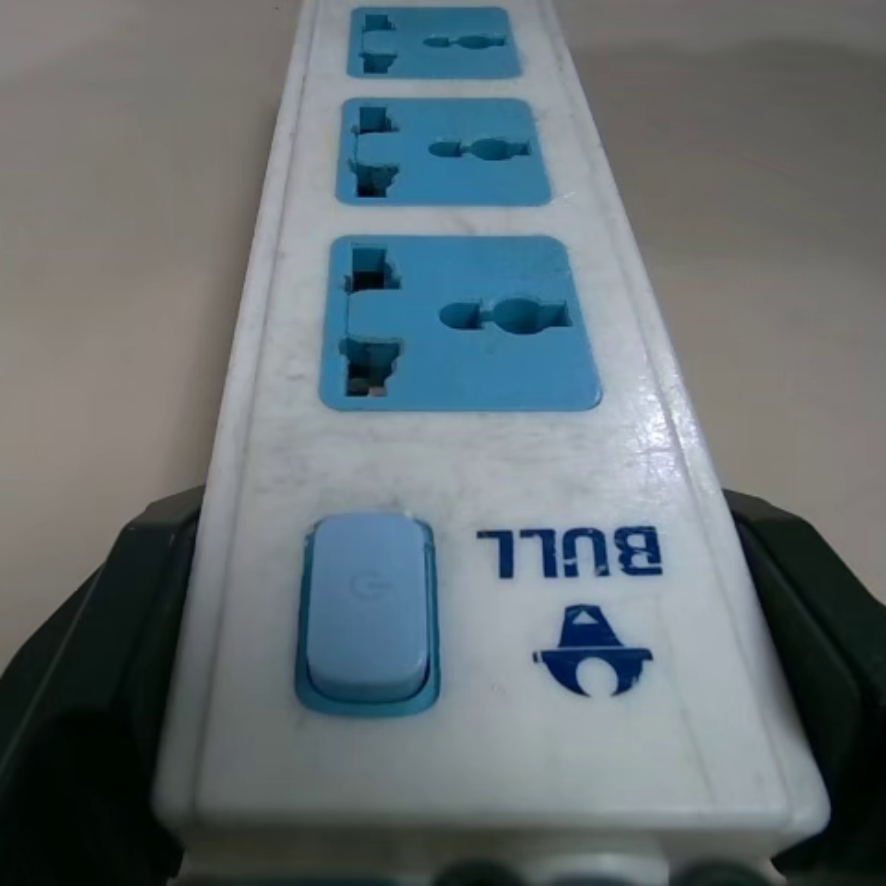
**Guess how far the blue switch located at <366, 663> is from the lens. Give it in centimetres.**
Approximately 6 cm.

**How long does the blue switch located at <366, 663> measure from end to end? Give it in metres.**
Approximately 0.02 m.

